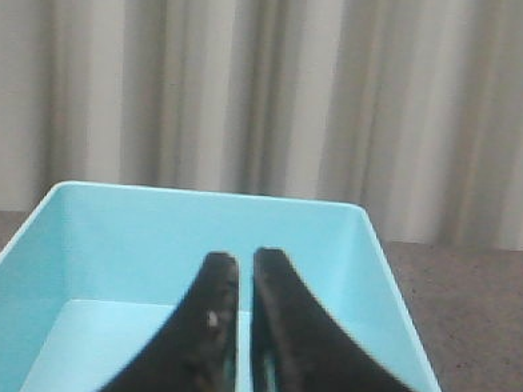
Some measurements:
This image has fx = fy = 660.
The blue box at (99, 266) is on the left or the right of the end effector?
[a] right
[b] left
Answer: [b]
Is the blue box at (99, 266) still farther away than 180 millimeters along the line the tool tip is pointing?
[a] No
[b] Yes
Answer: [b]
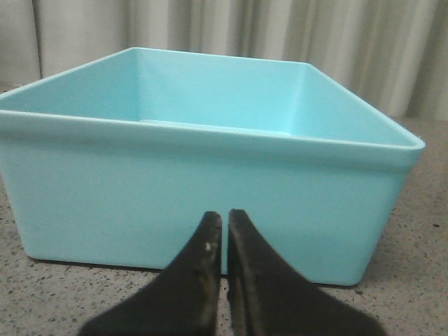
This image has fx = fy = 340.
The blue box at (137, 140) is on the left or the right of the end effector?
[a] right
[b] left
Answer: [b]
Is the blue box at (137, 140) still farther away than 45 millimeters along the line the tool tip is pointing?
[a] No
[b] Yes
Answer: [b]
